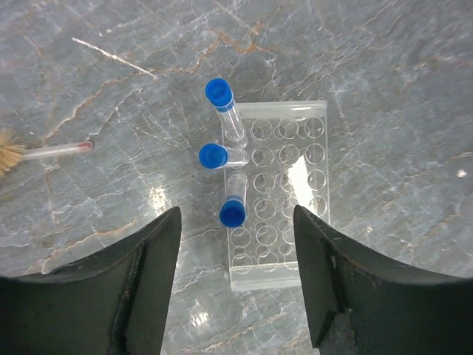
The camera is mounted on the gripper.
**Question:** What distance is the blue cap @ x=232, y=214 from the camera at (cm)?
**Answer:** 15.1 centimetres

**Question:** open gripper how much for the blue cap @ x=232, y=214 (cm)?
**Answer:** 1.3 centimetres

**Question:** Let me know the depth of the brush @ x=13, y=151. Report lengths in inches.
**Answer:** 8.1 inches

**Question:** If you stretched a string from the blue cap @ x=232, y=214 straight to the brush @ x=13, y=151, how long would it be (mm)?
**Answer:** 171 millimetres

